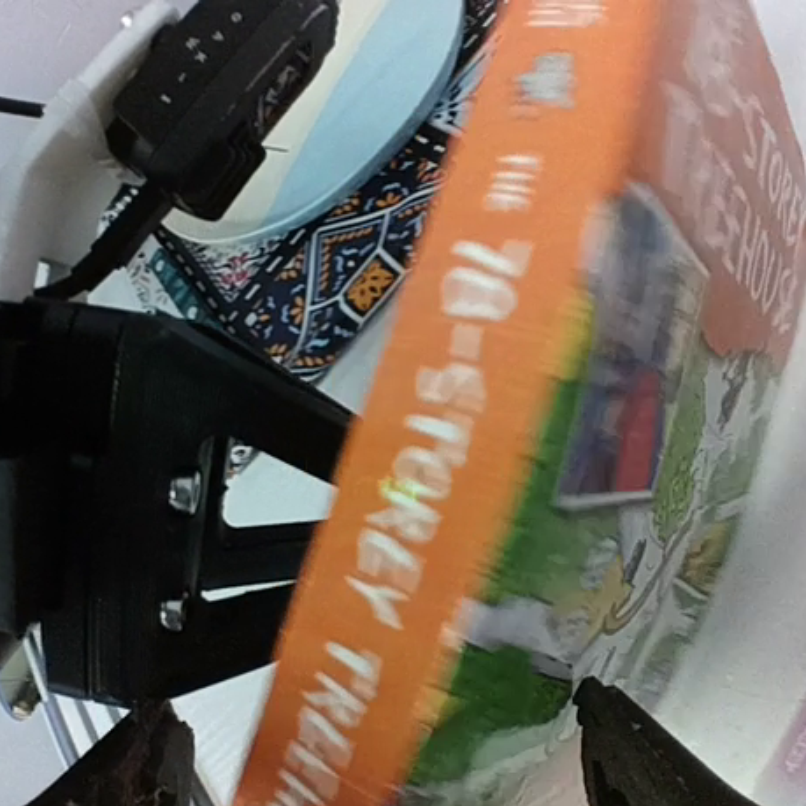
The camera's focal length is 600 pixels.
The sideways and vertical offset from the gripper's axis to the book at pixel (545, 474) is 1.5 cm to the right and 5.3 cm up.
The distance from the camera to the book at pixel (545, 474) is 6.9 cm.
